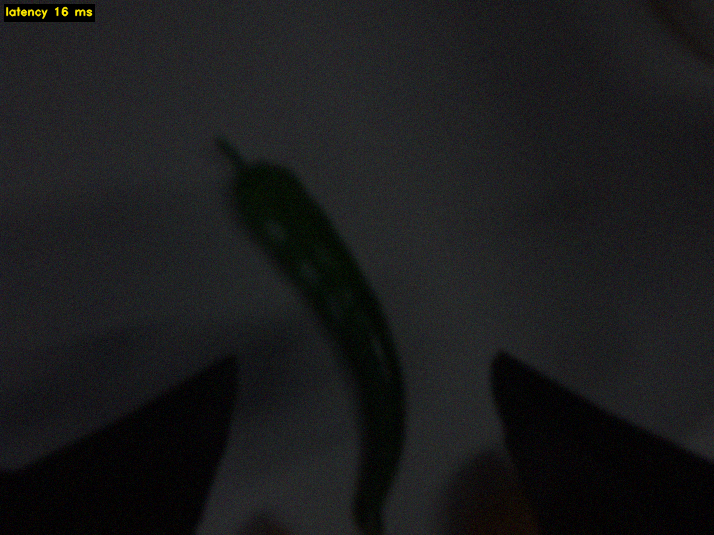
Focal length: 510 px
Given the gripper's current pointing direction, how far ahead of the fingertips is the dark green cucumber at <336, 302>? Along the gripper's pointing direction, the dark green cucumber at <336, 302> lies ahead of the fingertips by 82 millimetres.
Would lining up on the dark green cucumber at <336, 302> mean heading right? No
